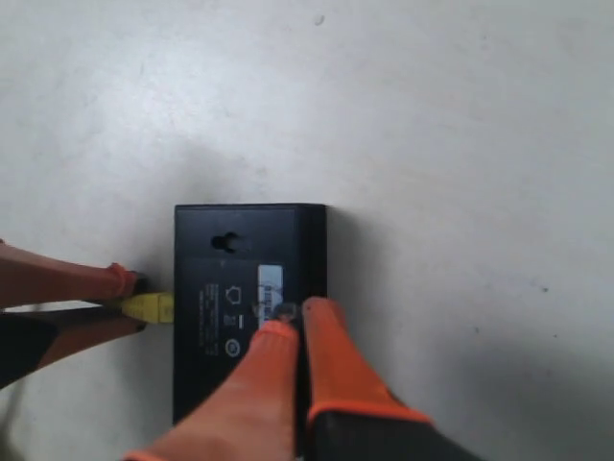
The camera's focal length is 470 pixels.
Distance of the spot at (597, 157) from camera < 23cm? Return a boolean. True
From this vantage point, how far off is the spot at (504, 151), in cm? 14.8cm
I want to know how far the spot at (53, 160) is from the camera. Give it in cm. 24.0cm
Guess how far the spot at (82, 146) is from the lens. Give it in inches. 9.1in
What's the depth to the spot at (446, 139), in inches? 6.1in
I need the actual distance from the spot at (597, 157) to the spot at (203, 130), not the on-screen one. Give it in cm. 14.3cm
